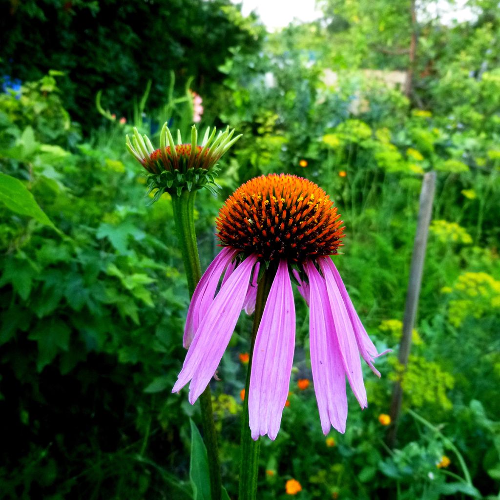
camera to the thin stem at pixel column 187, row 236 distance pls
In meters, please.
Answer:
Maybe 0.194 meters.
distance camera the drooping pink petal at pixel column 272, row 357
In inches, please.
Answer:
About 7.4 inches from the camera.
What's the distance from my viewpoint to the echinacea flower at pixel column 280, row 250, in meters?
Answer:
I'd say 0.204 meters.
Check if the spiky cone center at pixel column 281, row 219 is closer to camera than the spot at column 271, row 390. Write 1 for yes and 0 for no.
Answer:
0
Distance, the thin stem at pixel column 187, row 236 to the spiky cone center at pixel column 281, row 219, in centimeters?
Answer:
They're about 3.5 centimeters apart.
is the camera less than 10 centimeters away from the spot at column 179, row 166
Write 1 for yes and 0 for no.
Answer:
0
